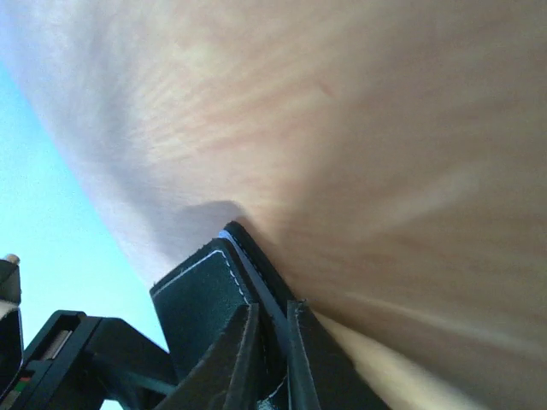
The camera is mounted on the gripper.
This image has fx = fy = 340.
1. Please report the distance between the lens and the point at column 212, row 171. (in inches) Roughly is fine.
about 4 inches
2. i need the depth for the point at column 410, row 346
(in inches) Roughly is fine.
about 3 inches
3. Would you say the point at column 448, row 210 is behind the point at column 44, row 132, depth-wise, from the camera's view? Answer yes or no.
no
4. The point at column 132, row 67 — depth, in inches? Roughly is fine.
about 4 inches
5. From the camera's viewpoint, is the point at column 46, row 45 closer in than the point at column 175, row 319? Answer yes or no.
no
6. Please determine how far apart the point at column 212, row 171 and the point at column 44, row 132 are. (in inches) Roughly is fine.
about 19 inches
